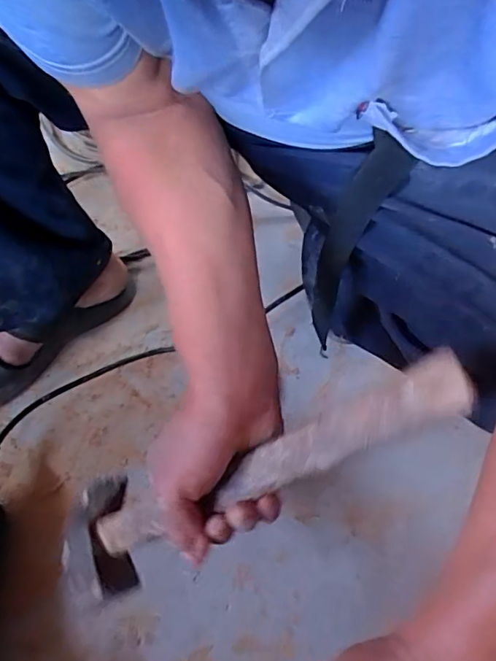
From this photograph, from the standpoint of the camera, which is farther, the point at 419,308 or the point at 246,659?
the point at 246,659

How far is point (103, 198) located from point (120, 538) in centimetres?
63.6

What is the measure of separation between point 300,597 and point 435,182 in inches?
15.74

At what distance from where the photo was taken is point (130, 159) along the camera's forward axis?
0.370m

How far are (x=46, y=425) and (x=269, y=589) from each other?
1.036 feet

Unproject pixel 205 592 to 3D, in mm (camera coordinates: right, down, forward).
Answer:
(-42, 260, 505)

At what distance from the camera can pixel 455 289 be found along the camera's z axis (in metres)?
0.340

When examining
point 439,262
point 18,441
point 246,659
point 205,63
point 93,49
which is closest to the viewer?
point 205,63

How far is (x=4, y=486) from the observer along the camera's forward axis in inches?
22.41

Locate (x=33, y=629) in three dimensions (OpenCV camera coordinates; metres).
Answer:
(-0.203, 0.283, 0.483)

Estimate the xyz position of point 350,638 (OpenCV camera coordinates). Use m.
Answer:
(0.096, 0.289, 0.479)

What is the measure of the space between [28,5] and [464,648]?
414 mm

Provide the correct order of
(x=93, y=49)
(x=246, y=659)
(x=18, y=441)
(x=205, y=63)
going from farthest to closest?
(x=18, y=441)
(x=246, y=659)
(x=93, y=49)
(x=205, y=63)

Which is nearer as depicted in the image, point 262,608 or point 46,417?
point 262,608

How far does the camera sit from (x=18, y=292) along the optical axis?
527 mm

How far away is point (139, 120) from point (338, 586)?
0.458 m

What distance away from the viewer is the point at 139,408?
0.617 metres

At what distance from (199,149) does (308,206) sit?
0.121 m

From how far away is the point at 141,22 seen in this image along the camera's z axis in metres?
0.275

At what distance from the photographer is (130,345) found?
0.663 m

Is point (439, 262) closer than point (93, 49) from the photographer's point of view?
No

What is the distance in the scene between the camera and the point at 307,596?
50.0cm

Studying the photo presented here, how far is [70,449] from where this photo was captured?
58.5 cm
